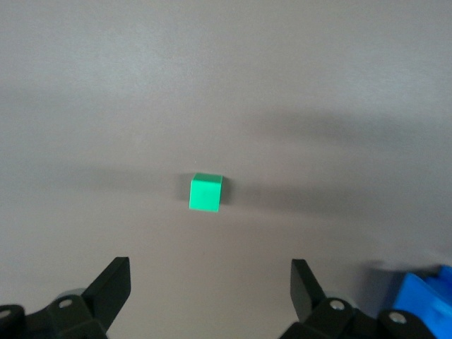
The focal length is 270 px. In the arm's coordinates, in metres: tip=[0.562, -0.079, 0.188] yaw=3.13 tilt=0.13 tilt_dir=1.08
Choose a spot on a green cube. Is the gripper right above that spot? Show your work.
Green cube: at (206, 193)
Going straight down, the gripper lands at: (228, 191)
Error right in the picture ~ -0.024 m
Error up in the picture ~ 0.007 m
Picture right, in the arm's axes = (cos(yaw), sin(yaw)) = (cos(3.13), sin(3.13)) = (-1.000, 0.012)
Picture up, in the arm's axes = (-sin(yaw), cos(yaw)) = (-0.012, -1.000)
Move = error right * picture right + error up * picture up = -0.024 * (-1.000, 0.012) + 0.007 * (-0.012, -1.000) = (0.024, -0.007) m
New position = tip + move = (0.562, -0.079) + (0.024, -0.007) = (0.586, -0.086) m
Distance to move = sqrt(0.024**2 + (-0.007)**2) = 0.025 m
Lined up (within 0.02 m)? 0.025 >= 0.02, so no
